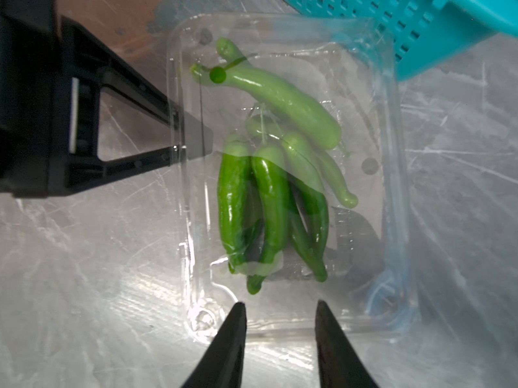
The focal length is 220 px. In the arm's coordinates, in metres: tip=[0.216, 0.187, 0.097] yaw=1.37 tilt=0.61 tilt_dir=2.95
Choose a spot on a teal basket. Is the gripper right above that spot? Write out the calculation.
Teal basket: at (434, 28)
Going straight down, the gripper lands at: (282, 271)
Error right in the image ≈ 0.092 m
Error up in the image ≈ 0.146 m
Image right, in the arm's axes = (cos(yaw), sin(yaw)) = (cos(1.37), sin(1.37)) = (0.199, 0.980)
Image up, in the arm's axes = (-sin(yaw), cos(yaw)) = (-0.980, 0.199)
Move = error right × image right + error up × image up = 0.092 × (0.199, 0.980) + 0.146 × (-0.980, 0.199) = (-0.125, 0.119) m
Goal = tip + move = (0.216, 0.187) + (-0.125, 0.119) = (0.091, 0.306) m
Distance to move = √((-0.125)² + 0.119²) = 0.173 m
Lined up (within 0.02 m)? 0.173 ≥ 0.02, so no
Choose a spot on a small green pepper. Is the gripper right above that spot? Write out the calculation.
Small green pepper: at (268, 159)
Going straight down, the gripper lands at: (282, 271)
Error right in the image ≈ -0.009 m
Error up in the image ≈ 0.074 m
Image right, in the arm's axes = (cos(yaw), sin(yaw)) = (cos(1.37), sin(1.37)) = (0.199, 0.980)
Image up, in the arm's axes = (-sin(yaw), cos(yaw)) = (-0.980, 0.199)
Move = error right × image right + error up × image up = -0.009 × (0.199, 0.980) + 0.074 × (-0.980, 0.199) = (-0.074, 0.006) m
Goal = tip + move = (0.216, 0.187) + (-0.074, 0.006) = (0.142, 0.193) m
Distance to move = √((-0.074)² + 0.006²) = 0.074 m
Lined up (within 0.02 m)? 0.074 ≥ 0.02, so no
